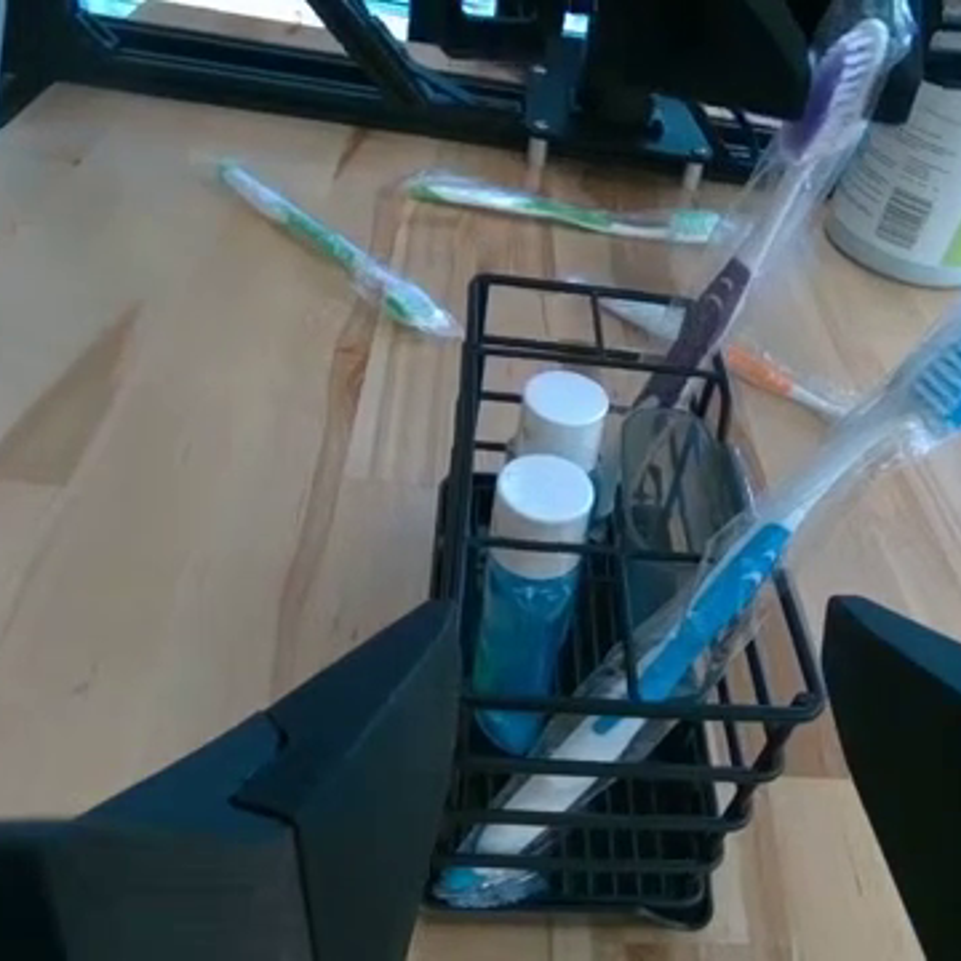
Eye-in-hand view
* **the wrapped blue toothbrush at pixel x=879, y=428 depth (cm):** 16.8
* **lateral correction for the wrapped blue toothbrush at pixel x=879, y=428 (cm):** right: 4.8
